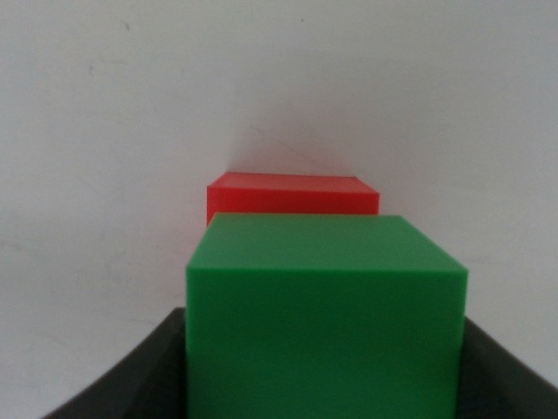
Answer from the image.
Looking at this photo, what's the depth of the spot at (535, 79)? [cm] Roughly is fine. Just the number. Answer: 19
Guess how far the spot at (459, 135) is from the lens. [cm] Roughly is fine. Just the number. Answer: 20
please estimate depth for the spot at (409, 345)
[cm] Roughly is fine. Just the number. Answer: 11
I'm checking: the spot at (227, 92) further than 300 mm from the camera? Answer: No
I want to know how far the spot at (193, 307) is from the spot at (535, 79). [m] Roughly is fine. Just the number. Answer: 0.16
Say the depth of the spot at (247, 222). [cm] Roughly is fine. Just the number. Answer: 15
